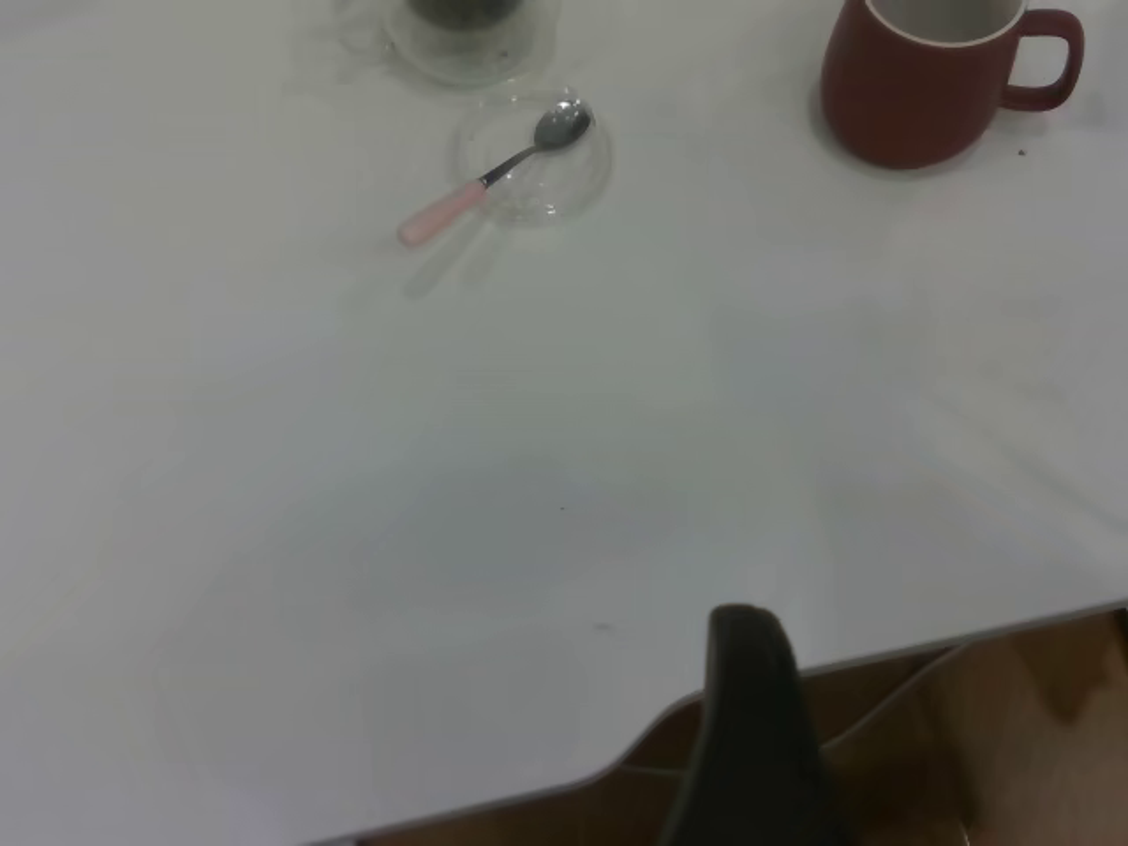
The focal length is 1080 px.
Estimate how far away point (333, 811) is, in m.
0.450
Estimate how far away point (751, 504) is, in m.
0.503
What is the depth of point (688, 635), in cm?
47.8
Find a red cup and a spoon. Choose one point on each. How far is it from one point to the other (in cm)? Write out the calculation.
Red cup: pixel (913, 69), depth ~ 51.2 cm
Spoon: pixel (566, 122), depth ~ 59.6 cm
Offset in the image plane ~ 16.4 cm
Depth offset = 59.6 - 51.2 = 8.4 cm
Total distance = sqrt(offset in the image plane**2 + depth offset**2) = sqrt(16.4**2 + 8.4**2) = 18.4 cm
